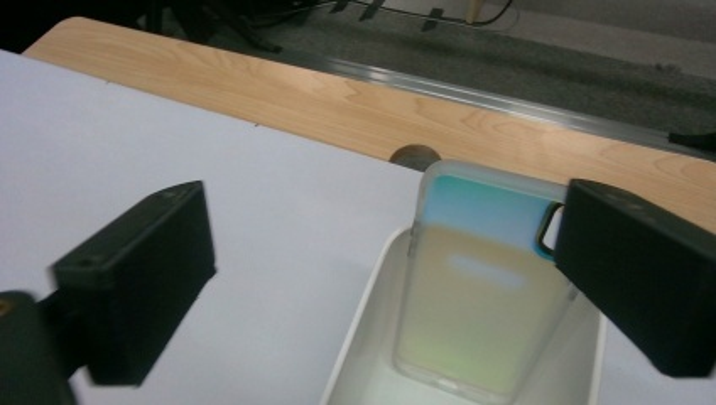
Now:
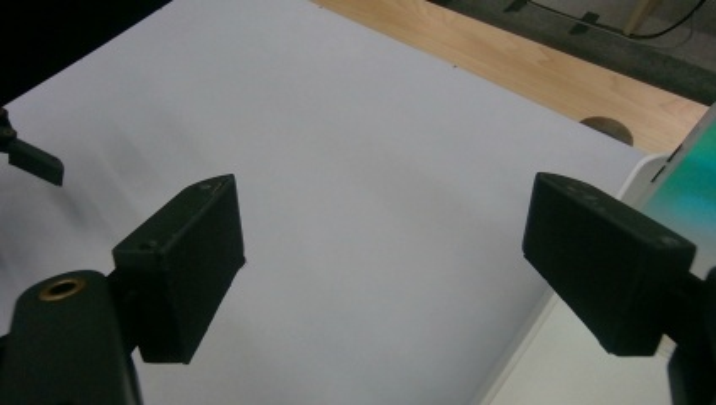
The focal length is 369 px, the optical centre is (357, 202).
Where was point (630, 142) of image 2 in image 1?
[440, 166]
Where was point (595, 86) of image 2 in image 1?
[402, 113]
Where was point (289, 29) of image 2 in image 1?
[72, 116]
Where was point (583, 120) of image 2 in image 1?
[392, 156]
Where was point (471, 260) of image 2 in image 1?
[292, 355]
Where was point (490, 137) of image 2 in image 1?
[299, 199]
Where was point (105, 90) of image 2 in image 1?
out of view
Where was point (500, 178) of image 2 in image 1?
[313, 245]
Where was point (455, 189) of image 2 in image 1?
[267, 272]
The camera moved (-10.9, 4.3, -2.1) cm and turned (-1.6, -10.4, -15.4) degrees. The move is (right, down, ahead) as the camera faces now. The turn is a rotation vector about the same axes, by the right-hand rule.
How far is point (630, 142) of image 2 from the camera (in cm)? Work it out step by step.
Same point in image 1: (440, 166)
Lens distortion: small
Corrected for the turn = (440, 166) rotated by (1.6, 10.4, 15.4) degrees = (522, 187)
Parallax in x = 522 - 630 = -108 px
Pixels from centre = 522 - 357 = 165 px
Depth = (focal length * move right - pixels from centre * move ahead) / parallax = (369 * (-10.9) - 165 * (-2.1)) / (-108) = (-4022.1 - (-346.5)) / (-108) = -3675.6 / (-108) = 34.0 cm
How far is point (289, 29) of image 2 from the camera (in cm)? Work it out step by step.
Same point in image 1: (72, 116)
Lens distortion: small
Corrected for the turn = (72, 116) rotated by (1.6, 10.4, 15.4) degrees = (194, 57)
Parallax in x = 194 - 289 = -95 px
Pixels from centre = 194 - 357 = -163 px
Depth = (focal length * move right - pixels from centre * move ahead) / parallax = (369 * (-10.9) - (-163) * (-2.1)) / (-95) = (-4022.1 - 342.3) / (-95) = -4364.4 / (-95) = 45.9 cm
